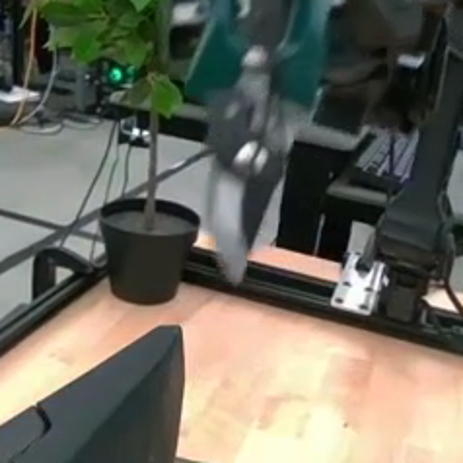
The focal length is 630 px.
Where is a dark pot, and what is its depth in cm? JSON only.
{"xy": [148, 255], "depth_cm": 72.4}
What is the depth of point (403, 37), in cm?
28.8
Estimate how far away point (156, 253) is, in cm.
72.6
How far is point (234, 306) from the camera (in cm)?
78.9
